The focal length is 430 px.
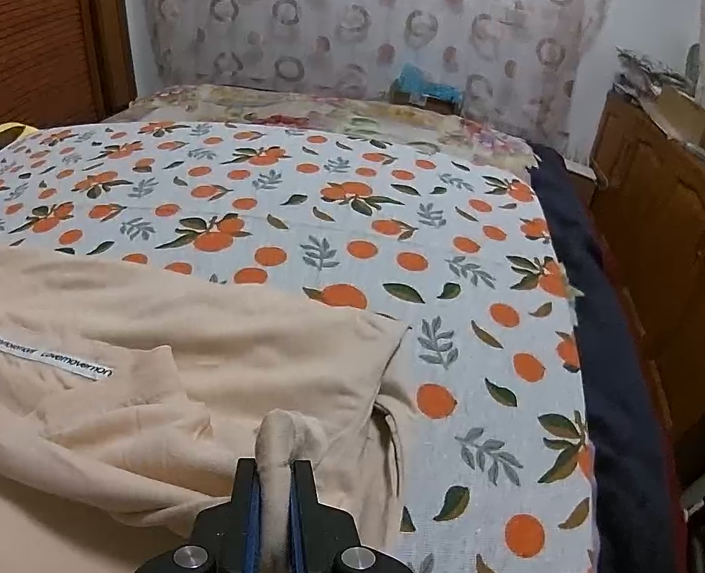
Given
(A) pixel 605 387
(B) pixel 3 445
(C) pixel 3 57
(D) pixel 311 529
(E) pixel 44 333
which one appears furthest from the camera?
(C) pixel 3 57

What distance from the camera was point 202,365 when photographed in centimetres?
17.2

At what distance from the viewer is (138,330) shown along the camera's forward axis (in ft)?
0.58

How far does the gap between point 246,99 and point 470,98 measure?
1.16 m

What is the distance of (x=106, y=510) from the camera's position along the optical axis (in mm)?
111

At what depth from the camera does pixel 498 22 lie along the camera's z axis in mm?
1628

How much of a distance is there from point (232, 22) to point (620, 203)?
185.5cm

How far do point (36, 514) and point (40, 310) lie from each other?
11.3 cm

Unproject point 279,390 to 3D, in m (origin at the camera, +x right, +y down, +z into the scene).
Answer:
(-0.027, 0.038, 0.159)

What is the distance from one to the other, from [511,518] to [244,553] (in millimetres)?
115

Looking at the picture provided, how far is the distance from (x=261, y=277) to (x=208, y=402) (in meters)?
0.09

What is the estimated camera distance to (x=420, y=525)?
13.7cm

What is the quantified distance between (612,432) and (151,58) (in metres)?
2.42

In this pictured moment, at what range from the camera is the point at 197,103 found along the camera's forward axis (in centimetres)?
110.3

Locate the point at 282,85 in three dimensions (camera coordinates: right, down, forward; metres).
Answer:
(-0.300, -0.992, 1.984)

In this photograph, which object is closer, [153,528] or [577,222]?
[153,528]

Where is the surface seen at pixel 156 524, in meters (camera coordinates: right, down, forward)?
(-0.059, 0.071, 0.110)

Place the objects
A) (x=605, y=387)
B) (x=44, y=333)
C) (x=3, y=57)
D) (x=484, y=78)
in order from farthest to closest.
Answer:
(x=484, y=78) → (x=3, y=57) → (x=605, y=387) → (x=44, y=333)

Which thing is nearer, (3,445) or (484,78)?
(3,445)

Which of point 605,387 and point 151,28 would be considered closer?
point 605,387

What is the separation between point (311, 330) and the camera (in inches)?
7.35

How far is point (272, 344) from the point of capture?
0.18 meters

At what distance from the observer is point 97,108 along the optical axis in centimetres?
123.5
